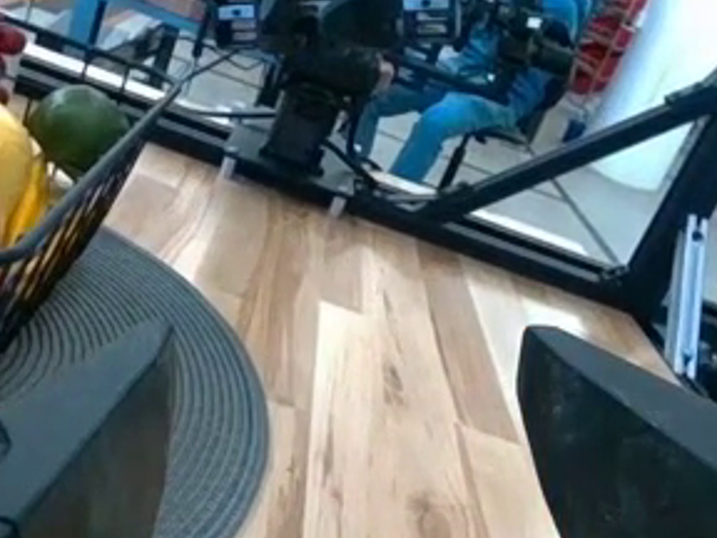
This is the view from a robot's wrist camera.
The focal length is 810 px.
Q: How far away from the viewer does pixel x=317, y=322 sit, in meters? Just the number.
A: 0.533
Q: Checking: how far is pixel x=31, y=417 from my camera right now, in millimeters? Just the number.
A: 74
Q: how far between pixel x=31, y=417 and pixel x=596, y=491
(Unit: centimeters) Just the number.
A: 5.9
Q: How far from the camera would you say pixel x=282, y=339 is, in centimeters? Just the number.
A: 49.5
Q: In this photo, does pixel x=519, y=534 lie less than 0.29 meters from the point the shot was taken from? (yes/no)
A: no
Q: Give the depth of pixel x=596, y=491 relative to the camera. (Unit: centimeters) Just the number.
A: 9.0
